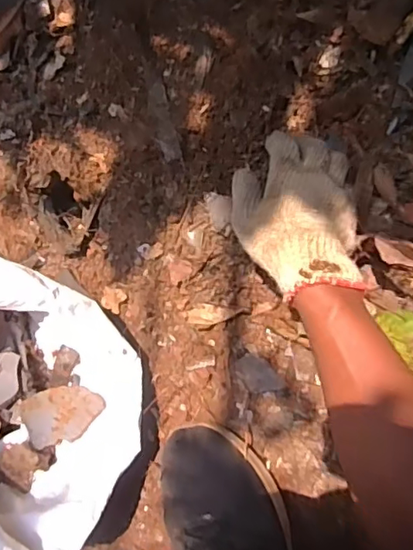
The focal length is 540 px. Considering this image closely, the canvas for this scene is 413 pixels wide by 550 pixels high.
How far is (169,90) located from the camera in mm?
579

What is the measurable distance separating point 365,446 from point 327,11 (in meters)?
0.41

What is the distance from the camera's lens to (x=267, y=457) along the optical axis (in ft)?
1.86

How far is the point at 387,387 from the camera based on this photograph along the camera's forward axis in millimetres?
416

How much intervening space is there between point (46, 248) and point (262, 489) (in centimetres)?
34.4

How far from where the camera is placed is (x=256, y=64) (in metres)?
0.56

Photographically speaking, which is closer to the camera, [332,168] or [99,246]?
[332,168]

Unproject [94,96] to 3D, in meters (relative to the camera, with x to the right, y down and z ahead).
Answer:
(-0.124, -0.198, 0.578)

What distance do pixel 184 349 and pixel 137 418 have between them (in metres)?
0.09

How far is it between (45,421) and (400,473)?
340 millimetres

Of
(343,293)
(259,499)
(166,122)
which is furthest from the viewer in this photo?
(166,122)

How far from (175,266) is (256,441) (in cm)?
19.2

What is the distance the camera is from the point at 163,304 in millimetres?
600

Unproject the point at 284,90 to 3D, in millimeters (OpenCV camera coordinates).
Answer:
(82, -198, 581)

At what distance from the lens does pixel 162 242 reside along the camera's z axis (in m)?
0.59

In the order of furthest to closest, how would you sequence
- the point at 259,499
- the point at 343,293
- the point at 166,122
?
the point at 166,122
the point at 259,499
the point at 343,293

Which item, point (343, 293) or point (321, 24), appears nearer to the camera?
point (343, 293)

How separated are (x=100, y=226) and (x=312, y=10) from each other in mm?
315

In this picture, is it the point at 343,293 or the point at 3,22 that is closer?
the point at 343,293

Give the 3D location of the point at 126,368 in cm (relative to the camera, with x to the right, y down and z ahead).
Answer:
(-8.4, 9.6, 56.6)

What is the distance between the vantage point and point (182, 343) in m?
0.59

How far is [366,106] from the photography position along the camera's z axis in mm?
569

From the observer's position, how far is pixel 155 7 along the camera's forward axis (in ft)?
1.90
